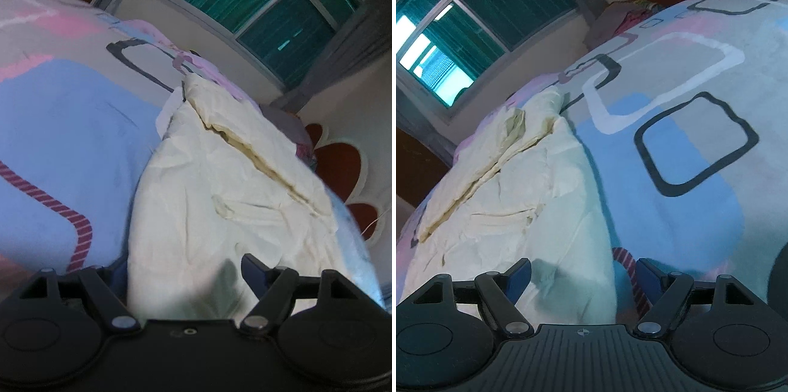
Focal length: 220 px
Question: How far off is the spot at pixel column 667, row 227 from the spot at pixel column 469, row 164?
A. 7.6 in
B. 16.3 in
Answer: B

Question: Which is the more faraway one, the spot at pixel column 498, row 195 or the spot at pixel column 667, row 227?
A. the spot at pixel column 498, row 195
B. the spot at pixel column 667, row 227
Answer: A

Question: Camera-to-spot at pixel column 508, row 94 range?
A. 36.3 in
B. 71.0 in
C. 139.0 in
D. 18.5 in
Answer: B

